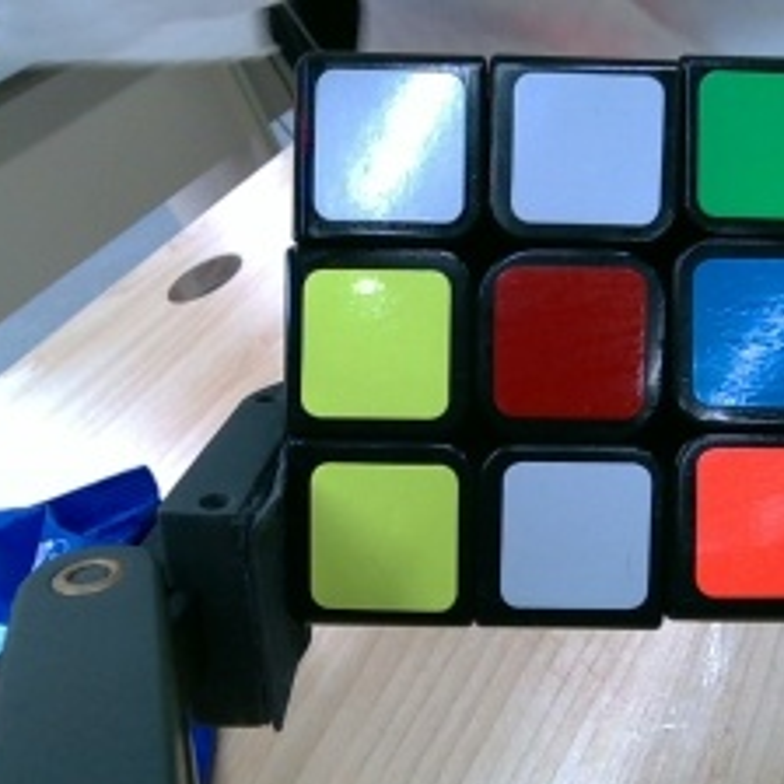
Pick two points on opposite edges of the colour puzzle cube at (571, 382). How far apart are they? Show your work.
True size ≈ 5.9 cm
Edge pixels: (569, 625), (575, 61)
Size in the image = √((575 − 569)² + (625 − 61)²) = 564 px
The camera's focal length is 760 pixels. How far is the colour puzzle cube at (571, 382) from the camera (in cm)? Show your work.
Distance from the camera = focal length × true size ÷ size in the image = 760 × 5.9 ÷ 564 = 8.0 cm
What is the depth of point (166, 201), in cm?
168.2
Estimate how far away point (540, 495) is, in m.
0.081
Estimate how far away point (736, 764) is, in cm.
16.5
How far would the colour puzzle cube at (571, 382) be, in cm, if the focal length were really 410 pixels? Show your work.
Distance from the camera = focal length × true size ÷ size in the image = 410 × 5.9 ÷ 564 = 4.3 cm
